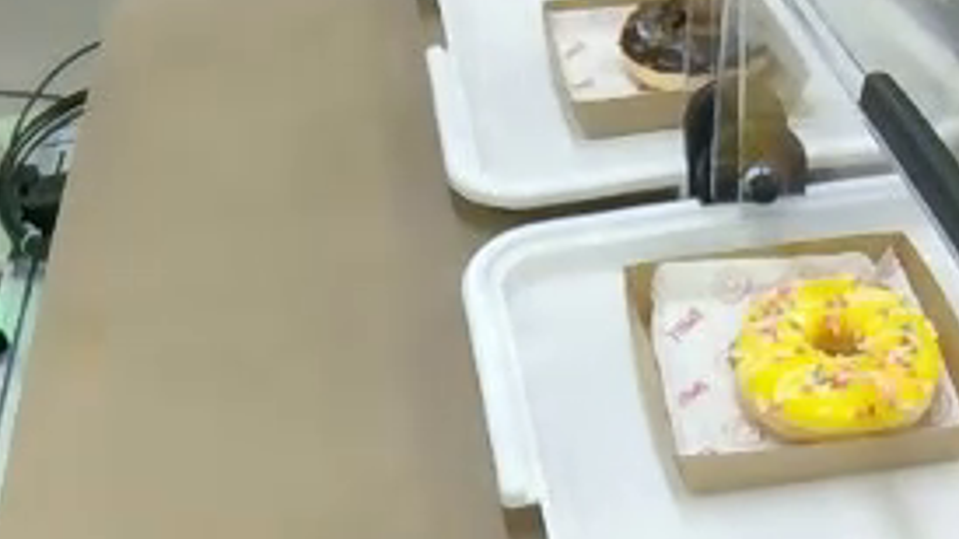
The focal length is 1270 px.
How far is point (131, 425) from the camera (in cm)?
61.2
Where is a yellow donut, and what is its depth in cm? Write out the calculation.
Position in the image: (834, 355)
Endpoints: (733, 360), (939, 360)
Span in the image = 939 − 733 = 206 px
Physical span ≈ 9.2 cm
Depth = focal length × physical span ÷ span in the image = 1270 × 9.2 ÷ 206 = 56.7 cm
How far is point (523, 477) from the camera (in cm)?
51.9
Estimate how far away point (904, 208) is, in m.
0.625
